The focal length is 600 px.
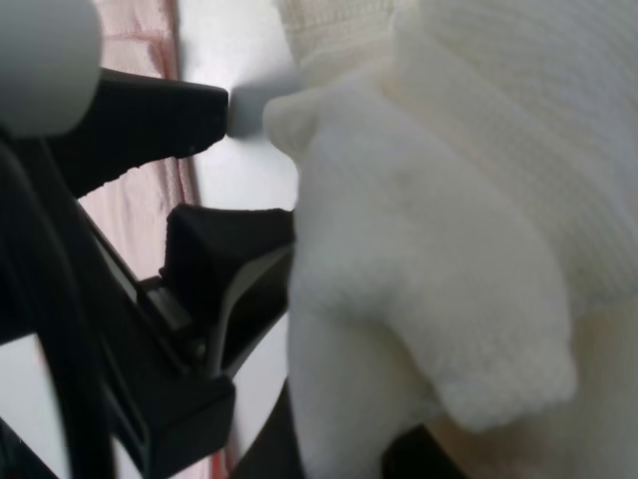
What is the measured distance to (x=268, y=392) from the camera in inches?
11.66

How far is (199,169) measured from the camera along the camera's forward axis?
276mm

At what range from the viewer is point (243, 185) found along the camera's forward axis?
253 mm

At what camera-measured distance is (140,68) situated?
0.279 meters

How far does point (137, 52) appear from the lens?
277 mm

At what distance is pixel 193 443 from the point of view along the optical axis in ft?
0.314

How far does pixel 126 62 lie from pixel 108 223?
111mm

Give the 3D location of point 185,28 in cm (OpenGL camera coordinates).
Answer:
(-5.4, 8.9, -24.9)

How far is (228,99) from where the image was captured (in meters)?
0.241

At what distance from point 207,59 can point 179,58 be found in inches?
0.76

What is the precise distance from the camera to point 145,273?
0.346m

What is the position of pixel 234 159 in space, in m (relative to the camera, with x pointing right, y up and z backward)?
(-0.035, 0.036, -0.252)

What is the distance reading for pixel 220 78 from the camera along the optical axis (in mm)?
242

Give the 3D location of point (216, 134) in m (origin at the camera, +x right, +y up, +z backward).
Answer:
(-0.041, 0.044, -0.241)
